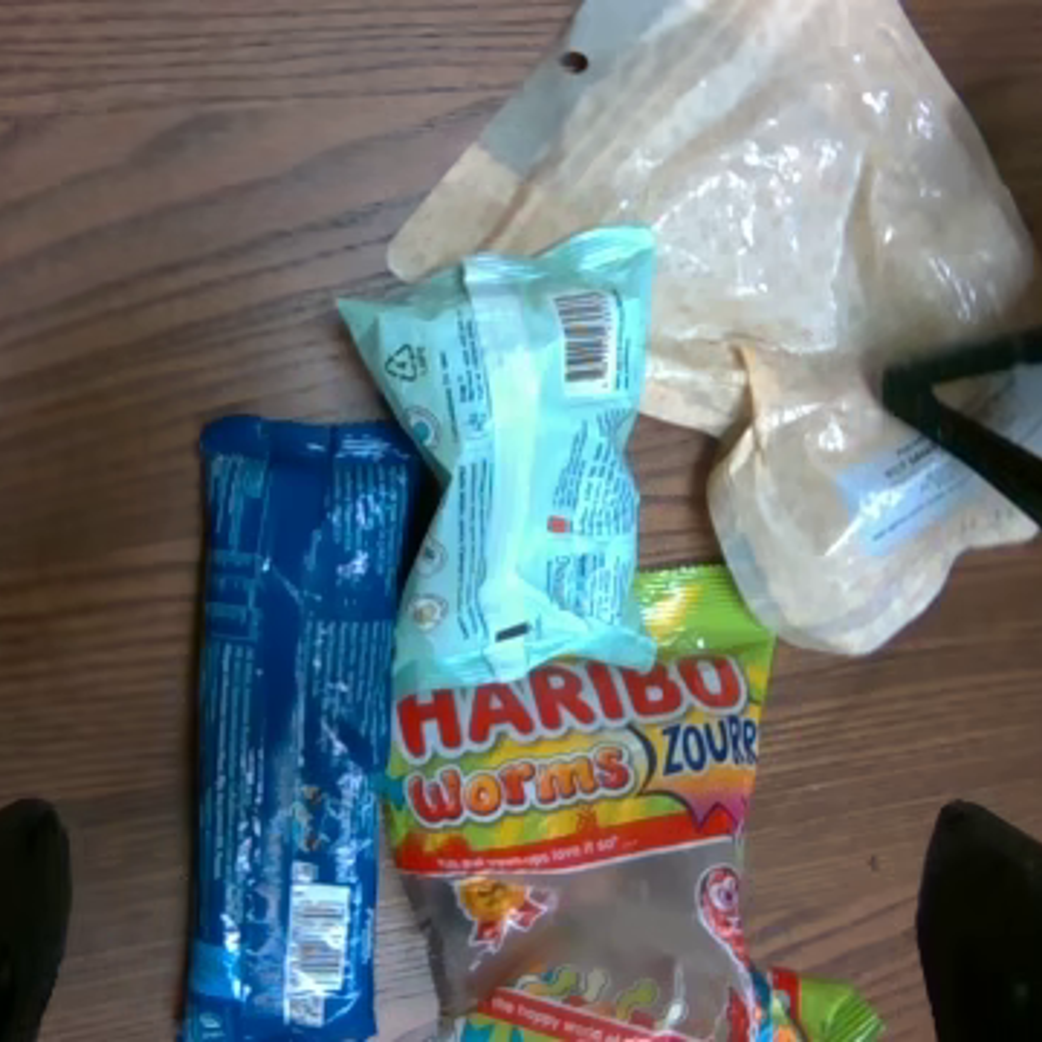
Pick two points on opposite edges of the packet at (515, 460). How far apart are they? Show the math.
Physical size ≈ 11.7 cm
Edge pixels: (494, 255), (536, 664)
Apparent size = √((536 - 494)² + (664 - 255)²) = 411 px
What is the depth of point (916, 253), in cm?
27.8
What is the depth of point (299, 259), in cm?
27.2
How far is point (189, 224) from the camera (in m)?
0.264
